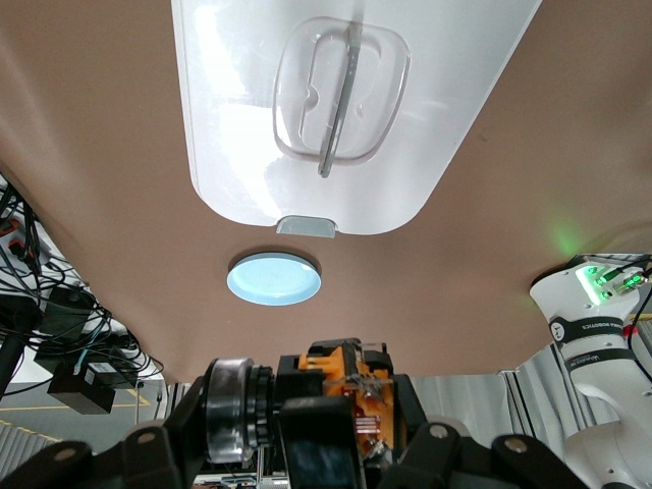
how far the surface at <390, 225> from the surface at <71, 200>
Reply in plain English.
=> Somewhere around 19.3 in.
What is the distance between the camera and the surface at <194, 116>? Reply in plain English.
=> Approximately 12.6 in.
What's the depth of the surface at <390, 225> in this frame? Reply in plain English.
=> Around 17.5 in.
Depth of the surface at <165, 326> from the viewer? Reply in plain English.
=> Somewhere near 38.5 in.
Can you tell if the surface at <42, 120> is more than 10 in away from the camera?
=> Yes.
Say how far the surface at <194, 116> is from the surface at <165, 326>. Reply in plain English.
=> Just about 30.8 in.
the depth at the surface at <143, 202>? Reply in plain English.
=> The surface at <143, 202> sits about 24.0 in away.
Give the depth of the surface at <71, 200> relative to the camera. Reply in plain English.
=> 23.6 in, roughly.
